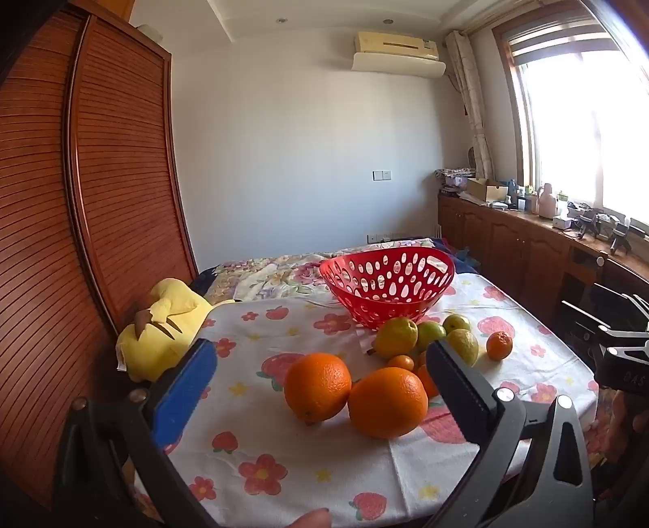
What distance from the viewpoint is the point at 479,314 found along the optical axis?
0.413 m

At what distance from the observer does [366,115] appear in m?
1.876

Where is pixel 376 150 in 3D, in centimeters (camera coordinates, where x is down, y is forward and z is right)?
(-107.0, 201.3, 48.9)

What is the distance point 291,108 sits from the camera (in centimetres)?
181.1

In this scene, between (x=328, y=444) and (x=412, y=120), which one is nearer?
(x=328, y=444)

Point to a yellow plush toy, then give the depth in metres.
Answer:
[162,325], 0.578 metres

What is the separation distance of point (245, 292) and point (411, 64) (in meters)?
2.227

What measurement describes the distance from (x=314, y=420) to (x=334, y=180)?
6.876 ft

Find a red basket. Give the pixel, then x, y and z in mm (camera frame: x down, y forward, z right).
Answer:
(387, 291), at (46, 527, 143)

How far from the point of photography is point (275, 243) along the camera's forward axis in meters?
2.280

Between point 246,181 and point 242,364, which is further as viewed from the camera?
point 246,181

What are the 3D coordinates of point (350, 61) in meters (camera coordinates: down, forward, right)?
(-1.872, 1.650, 0.258)

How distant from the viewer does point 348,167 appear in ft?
6.766

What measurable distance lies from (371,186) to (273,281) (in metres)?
1.382

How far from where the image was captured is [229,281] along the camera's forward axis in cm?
125.6

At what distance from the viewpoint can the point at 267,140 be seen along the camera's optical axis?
190.6 centimetres

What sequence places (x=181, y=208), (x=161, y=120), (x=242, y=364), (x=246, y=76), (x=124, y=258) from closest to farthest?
(x=242, y=364)
(x=124, y=258)
(x=161, y=120)
(x=181, y=208)
(x=246, y=76)

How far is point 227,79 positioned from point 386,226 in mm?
2059

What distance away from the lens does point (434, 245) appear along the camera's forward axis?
1.487 m
